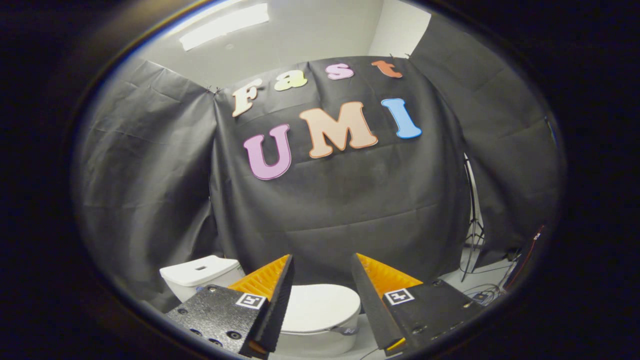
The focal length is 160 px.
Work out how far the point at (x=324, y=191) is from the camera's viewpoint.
Depth: 0.737 meters.
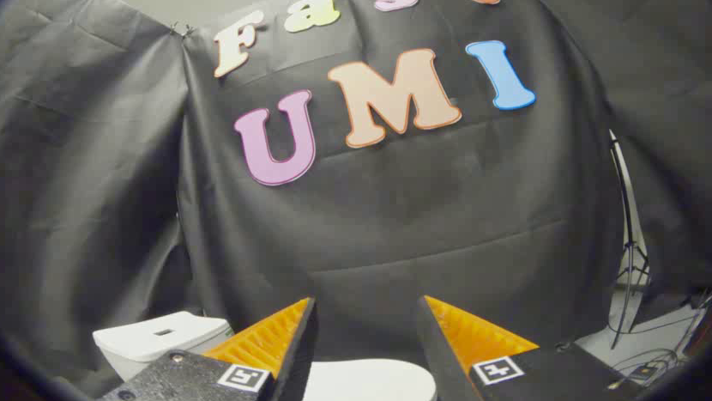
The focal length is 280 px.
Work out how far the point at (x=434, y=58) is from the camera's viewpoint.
Depth: 0.788 meters.
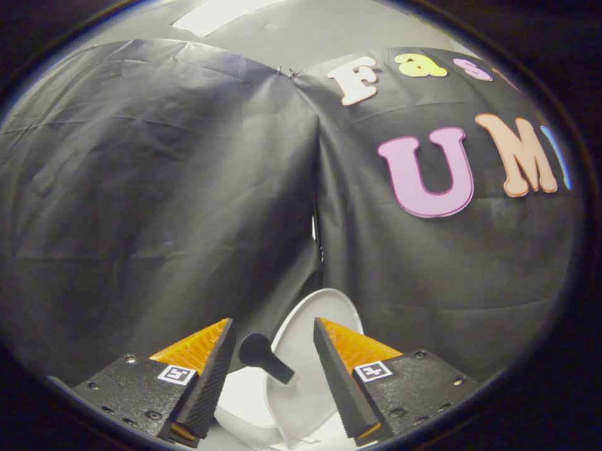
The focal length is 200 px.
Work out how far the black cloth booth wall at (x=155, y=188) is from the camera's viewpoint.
Depth: 0.331 meters.
